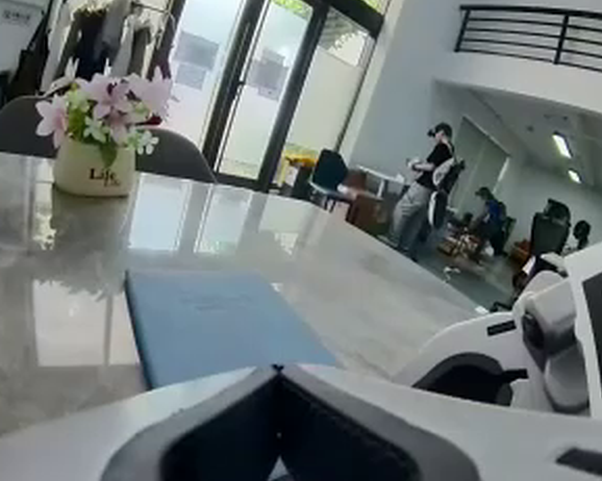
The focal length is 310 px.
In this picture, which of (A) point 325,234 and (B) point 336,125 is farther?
(B) point 336,125

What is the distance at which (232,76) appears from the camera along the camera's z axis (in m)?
3.01

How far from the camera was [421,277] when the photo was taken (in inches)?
23.36

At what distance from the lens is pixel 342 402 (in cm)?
8.4

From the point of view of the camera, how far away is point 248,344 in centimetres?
24.8

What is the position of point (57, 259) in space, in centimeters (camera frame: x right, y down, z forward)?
(-23.2, 2.2, 25.2)

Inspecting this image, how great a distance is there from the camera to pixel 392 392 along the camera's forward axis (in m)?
0.09

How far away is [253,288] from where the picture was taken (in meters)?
0.33

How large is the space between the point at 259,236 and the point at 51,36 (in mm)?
2702

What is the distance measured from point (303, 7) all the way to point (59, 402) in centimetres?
407.9

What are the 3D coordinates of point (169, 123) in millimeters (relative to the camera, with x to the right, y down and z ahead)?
(-1339, -1194, 2911)

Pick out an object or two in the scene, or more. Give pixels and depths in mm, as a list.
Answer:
- white flower pot [96,130]: 331 mm

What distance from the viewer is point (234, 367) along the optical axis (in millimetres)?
218

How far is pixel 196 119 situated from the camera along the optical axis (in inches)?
120.09

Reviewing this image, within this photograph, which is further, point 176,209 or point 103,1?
point 103,1

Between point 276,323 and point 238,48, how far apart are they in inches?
134.77

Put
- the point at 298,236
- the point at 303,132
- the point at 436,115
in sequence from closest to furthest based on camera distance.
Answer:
the point at 298,236 < the point at 303,132 < the point at 436,115

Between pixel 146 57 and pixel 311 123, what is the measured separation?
2121 millimetres
